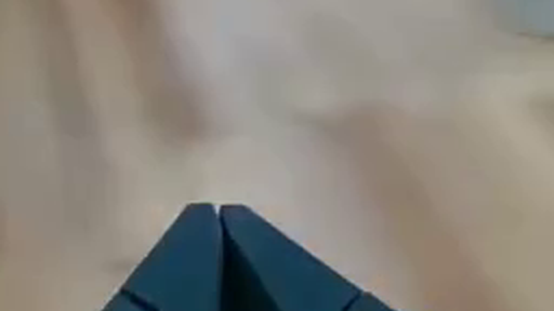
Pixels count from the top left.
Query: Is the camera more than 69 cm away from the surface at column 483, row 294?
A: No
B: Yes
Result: A
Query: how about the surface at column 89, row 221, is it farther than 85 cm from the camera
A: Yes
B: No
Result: B
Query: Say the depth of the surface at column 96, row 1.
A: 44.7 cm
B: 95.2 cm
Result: A
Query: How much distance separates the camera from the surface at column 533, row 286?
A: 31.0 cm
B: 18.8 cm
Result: A
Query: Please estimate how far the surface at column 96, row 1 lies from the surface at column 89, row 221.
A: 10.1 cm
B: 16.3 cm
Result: B
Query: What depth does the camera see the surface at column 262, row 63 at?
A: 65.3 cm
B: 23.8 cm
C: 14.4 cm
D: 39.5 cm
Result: D
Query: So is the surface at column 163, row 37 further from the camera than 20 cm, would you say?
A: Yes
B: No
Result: A
